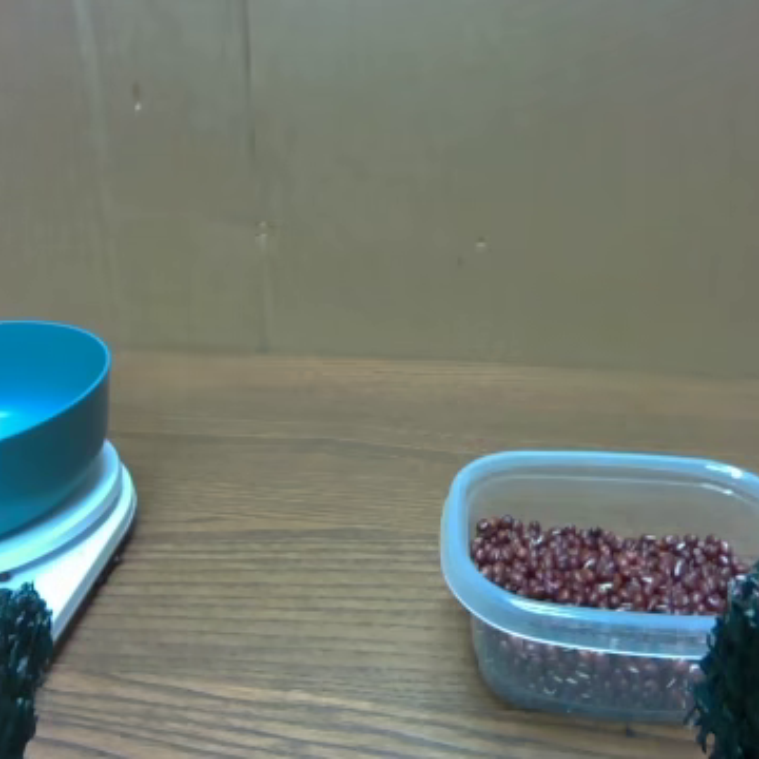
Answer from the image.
**Question:** how far forward must the claw go to be level with the container at pixel (574, 660)
Round it. Answer in a sentence.
**Answer:** That'd be 12 cm.

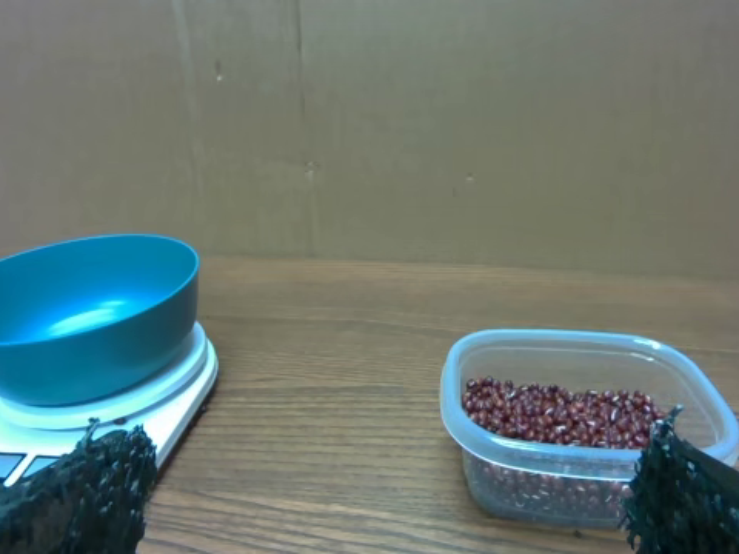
**Question:** how far forward must the claw go to be level with the container at pixel (548, 483)
Round it. Answer in a sentence.
**Answer:** That'd be 12 cm.

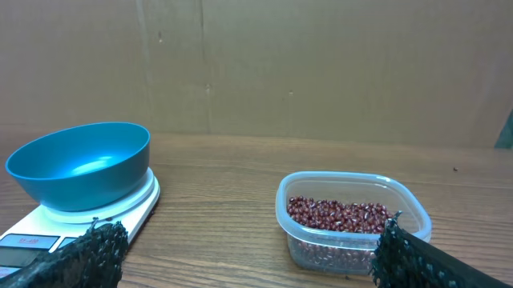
**Question:** how far forward must the claw go to be level with the container at pixel (329, 251)
Round it. Answer in a sentence.
**Answer:** That'd be 12 cm.

